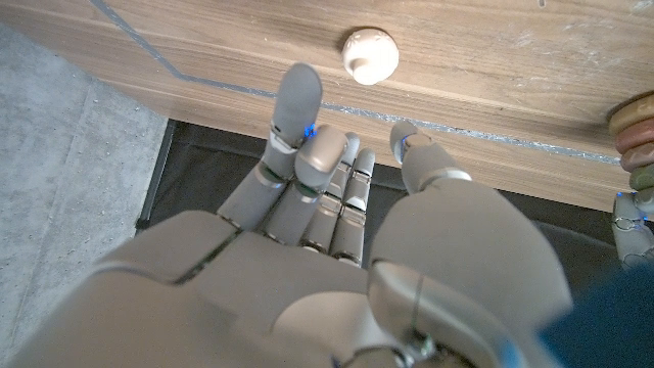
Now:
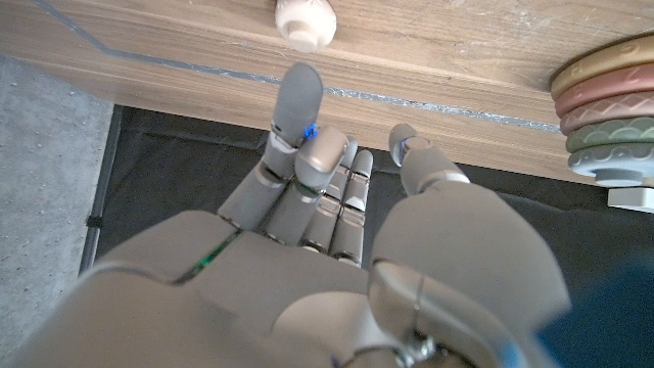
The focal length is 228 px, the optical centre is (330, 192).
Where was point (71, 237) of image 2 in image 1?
[122, 237]
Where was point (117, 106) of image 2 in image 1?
[170, 120]
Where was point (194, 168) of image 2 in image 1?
[234, 179]
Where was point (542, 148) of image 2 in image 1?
[592, 179]
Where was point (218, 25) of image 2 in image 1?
[284, 57]
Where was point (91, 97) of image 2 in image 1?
[151, 112]
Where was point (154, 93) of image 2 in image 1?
[208, 111]
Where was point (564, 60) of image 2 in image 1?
[631, 96]
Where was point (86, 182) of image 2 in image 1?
[139, 187]
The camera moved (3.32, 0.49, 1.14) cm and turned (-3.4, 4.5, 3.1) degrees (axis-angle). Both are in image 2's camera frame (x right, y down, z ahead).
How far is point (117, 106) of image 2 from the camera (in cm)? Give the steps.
Match in image 1: (170, 120)
Lens distortion: small, but non-square pixels can throw off triangulation
Depth by eye ≈ 55.3 cm
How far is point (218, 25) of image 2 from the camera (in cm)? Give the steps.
Match in image 1: (284, 57)
Lens distortion: small, but non-square pixels can throw off triangulation
Depth by eye ≈ 22.4 cm
